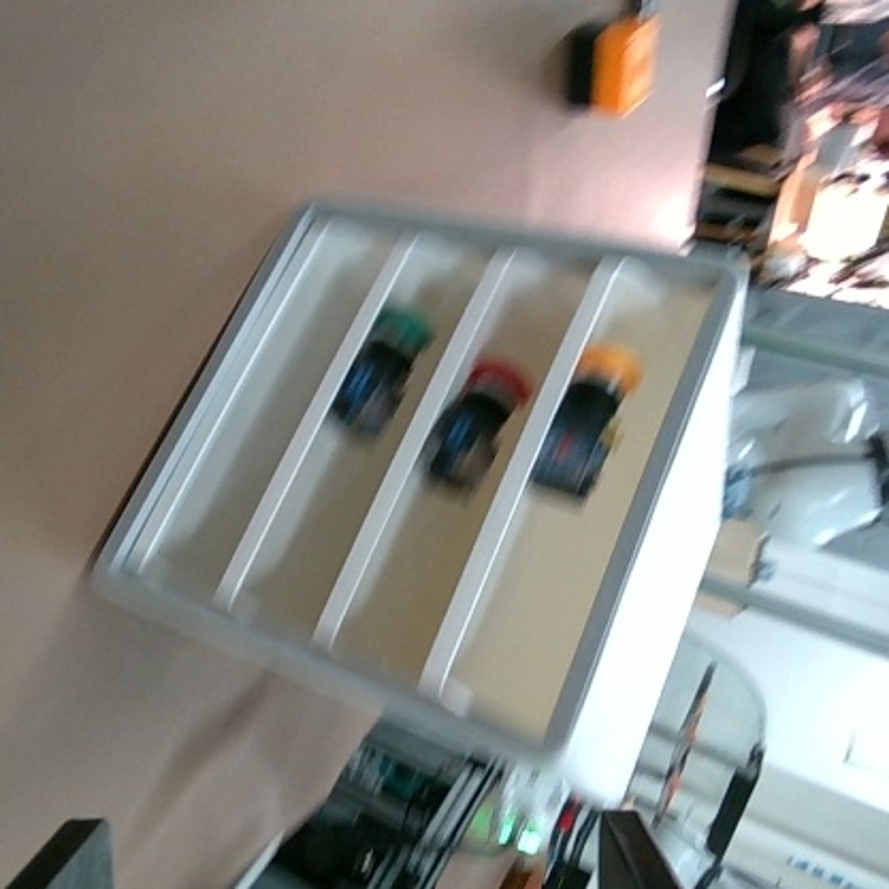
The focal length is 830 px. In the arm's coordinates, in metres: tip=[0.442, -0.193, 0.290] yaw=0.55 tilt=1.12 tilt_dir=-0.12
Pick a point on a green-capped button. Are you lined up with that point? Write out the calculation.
Green-capped button: pixel (374, 363)
Where the gripper would land, going straight down: left of the image
Offset right in the image ≈ 0.291 m
Offset up in the image ≈ -0.081 m
Image right, in the arm's axes = (cos(yaw), sin(yaw)) = (cos(0.55), sin(0.55)) = (0.853, 0.523)
Image up, in the arm's axes = (-sin(yaw), cos(yaw)) = (-0.523, 0.853)
Move = offset right × image right + offset up × image up = 0.291 × (0.853, 0.523) + (-0.081) × (-0.523, 0.853) = (0.291, 0.083) m
New position = tip + move = (0.442, -0.193) + (0.291, 0.083) = (0.733, -0.110) m
Distance to move = √(0.291² + 0.083²) = 0.303 m
Lined up (within 0.02 m)? 0.303 ≥ 0.02, so no
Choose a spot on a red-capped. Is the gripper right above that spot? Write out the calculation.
Red-capped: pixel (474, 416)
Where the gripper would land, going straight down: left of the image
Offset right in the image ≈ 0.290 m
Offset up in the image ≈ -0.097 m
Image right, in the arm's axes = (cos(yaw), sin(yaw)) = (cos(0.55), sin(0.55)) = (0.853, 0.523)
Image up, in the arm's axes = (-sin(yaw), cos(yaw)) = (-0.523, 0.853)
Move = offset right × image right + offset up × image up = 0.290 × (0.853, 0.523) + (-0.097) × (-0.523, 0.853) = (0.298, 0.069) m
New position = tip + move = (0.442, -0.193) + (0.298, 0.069) = (0.740, -0.124) m
Distance to move = √(0.298² + 0.069²) = 0.306 m
Lined up (within 0.02 m)? 0.306 ≥ 0.02, so no
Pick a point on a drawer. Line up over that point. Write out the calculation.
Drawer: pixel (544, 576)
Where the gripper would land, going straight down: left of the image
Offset right in the image ≈ 0.222 m
Offset up in the image ≈ -0.130 m
Image right, in the arm's axes = (cos(yaw), sin(yaw)) = (cos(0.55), sin(0.55)) = (0.853, 0.523)
Image up, in the arm's axes = (-sin(yaw), cos(yaw)) = (-0.523, 0.853)
Move = offset right × image right + offset up × image up = 0.222 × (0.853, 0.523) + (-0.130) × (-0.523, 0.853) = (0.257, 0.005) m
New position = tip + move = (0.442, -0.193) + (0.257, 0.005) = (0.699, -0.188) m
Distance to move = √(0.257² + 0.005²) = 0.257 m
Lined up before moving (within 0.02 m)? 0.257 ≥ 0.02, so no
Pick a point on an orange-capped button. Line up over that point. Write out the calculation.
Orange-capped button: pixel (587, 416)
Where the gripper would land, going straight down: left of the image
Offset right in the image ≈ 0.289 m
Offset up in the image ≈ -0.076 m
Image right, in the arm's axes = (cos(yaw), sin(yaw)) = (cos(0.55), sin(0.55)) = (0.853, 0.523)
Image up, in the arm's axes = (-sin(yaw), cos(yaw)) = (-0.523, 0.853)
Move = offset right × image right + offset up × image up = 0.289 × (0.853, 0.523) + (-0.076) × (-0.523, 0.853) = (0.286, 0.086) m
New position = tip + move = (0.442, -0.193) + (0.286, 0.086) = (0.728, -0.107) m
Distance to move = √(0.286² + 0.086²) = 0.299 m
Lined up before moving (within 0.02 m)? 0.299 ≥ 0.02, so no
